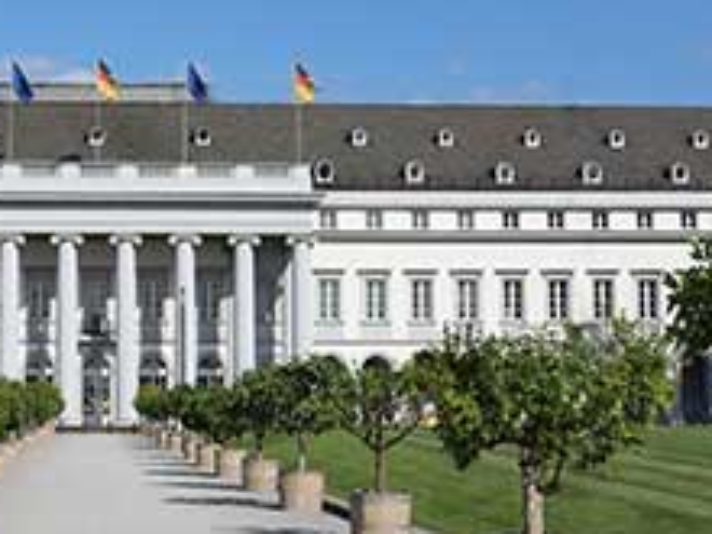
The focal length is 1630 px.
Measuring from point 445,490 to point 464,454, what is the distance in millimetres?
14896

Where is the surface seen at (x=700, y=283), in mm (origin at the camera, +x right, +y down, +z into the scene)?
(1729, 86, 8698)

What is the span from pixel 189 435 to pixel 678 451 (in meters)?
16.7

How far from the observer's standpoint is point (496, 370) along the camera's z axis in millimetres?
16354

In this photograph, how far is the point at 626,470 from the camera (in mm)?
35610

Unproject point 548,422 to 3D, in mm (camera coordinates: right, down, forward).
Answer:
(1824, 1502, 16185)

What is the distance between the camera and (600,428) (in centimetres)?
1626

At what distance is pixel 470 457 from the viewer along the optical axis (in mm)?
17224

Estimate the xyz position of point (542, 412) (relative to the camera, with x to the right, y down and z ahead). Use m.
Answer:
(1.76, 1.40, 16.13)

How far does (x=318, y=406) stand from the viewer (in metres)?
32.6

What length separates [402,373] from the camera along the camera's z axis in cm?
2637

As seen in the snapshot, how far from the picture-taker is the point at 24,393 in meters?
54.2

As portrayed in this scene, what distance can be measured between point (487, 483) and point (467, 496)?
3.05 m

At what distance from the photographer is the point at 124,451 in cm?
5822

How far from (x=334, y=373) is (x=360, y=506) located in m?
10.3

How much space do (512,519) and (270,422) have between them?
1109 centimetres

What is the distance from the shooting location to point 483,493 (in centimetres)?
3090
